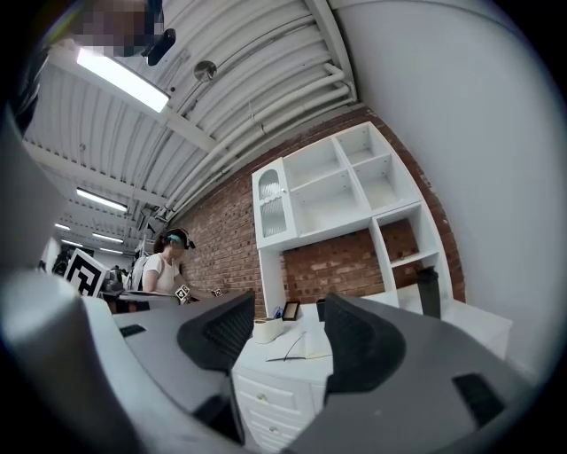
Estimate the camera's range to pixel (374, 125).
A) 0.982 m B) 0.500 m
A) 0.982 m
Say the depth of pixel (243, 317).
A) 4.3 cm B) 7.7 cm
B) 7.7 cm
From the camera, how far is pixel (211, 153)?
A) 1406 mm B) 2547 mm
A) 1406 mm
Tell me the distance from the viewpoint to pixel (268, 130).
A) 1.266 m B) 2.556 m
A) 1.266 m
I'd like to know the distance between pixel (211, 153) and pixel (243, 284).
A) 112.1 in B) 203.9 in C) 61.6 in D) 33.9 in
C) 61.6 in
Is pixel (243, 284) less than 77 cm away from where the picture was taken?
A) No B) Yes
A) No
